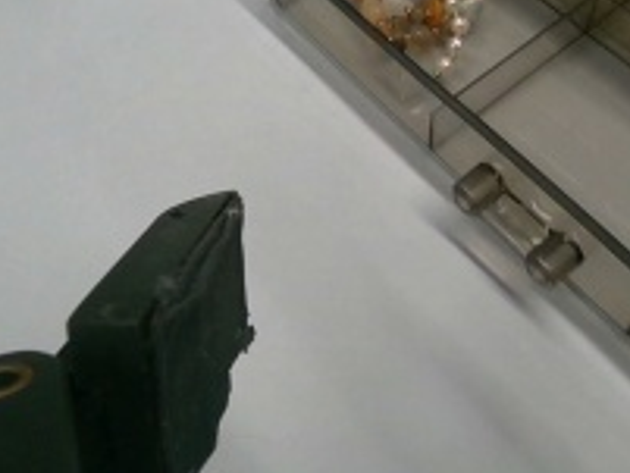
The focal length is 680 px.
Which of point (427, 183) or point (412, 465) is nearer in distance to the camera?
point (412, 465)

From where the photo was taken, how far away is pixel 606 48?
199 mm

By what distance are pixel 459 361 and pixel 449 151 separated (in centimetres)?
5.5

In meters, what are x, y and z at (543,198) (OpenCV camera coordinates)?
(0.053, -0.009, 0.154)

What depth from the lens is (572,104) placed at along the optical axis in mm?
193

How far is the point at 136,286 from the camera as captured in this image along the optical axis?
0.074 m

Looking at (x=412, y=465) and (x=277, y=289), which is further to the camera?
(x=277, y=289)

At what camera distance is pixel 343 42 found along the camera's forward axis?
195 millimetres

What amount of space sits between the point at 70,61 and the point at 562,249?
6.31 inches

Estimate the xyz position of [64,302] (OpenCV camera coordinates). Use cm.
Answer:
(-6.3, 1.6, 18.3)

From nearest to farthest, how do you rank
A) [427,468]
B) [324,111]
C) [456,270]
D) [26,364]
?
[26,364], [427,468], [456,270], [324,111]

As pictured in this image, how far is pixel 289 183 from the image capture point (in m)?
0.192

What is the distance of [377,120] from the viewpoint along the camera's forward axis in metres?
0.200

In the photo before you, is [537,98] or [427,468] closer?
[427,468]

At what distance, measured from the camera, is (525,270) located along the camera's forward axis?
0.568ft

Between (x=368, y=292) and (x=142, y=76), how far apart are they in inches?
3.95

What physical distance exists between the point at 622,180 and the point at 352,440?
101mm

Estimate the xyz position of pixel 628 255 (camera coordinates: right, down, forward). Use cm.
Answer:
(6.7, 0.4, 13.9)

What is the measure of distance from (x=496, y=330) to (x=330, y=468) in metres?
0.051

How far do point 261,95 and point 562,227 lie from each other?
0.099 meters

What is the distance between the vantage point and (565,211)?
147 mm

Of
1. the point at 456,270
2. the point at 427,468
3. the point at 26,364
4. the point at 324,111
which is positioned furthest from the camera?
the point at 324,111

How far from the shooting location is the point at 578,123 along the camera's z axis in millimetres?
190
